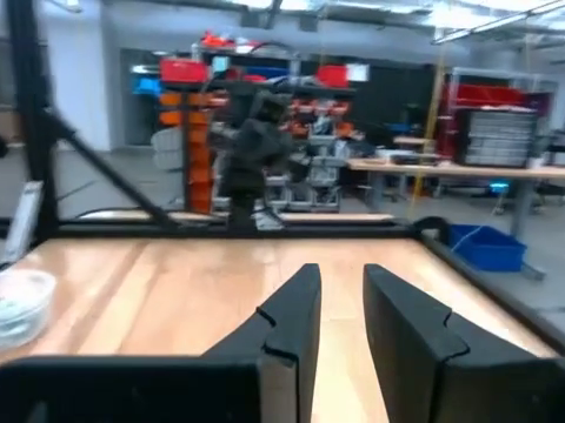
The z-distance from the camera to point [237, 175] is 72.8 cm.
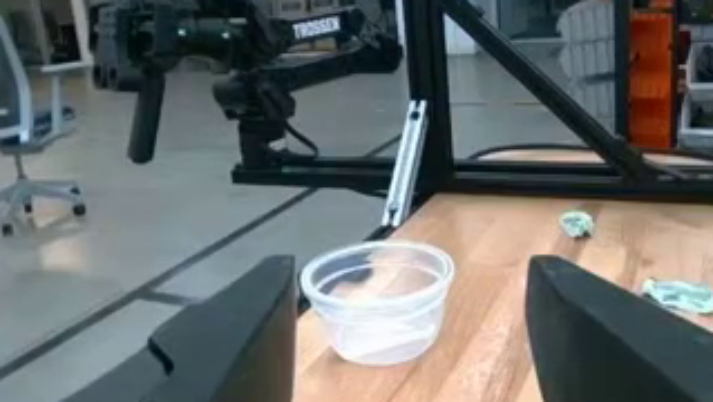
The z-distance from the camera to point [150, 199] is 391.5 cm.
